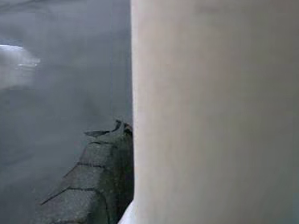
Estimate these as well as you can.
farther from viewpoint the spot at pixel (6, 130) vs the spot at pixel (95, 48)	the spot at pixel (95, 48)
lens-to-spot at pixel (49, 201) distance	6.9 cm
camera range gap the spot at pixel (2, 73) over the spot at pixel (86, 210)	21.5 cm
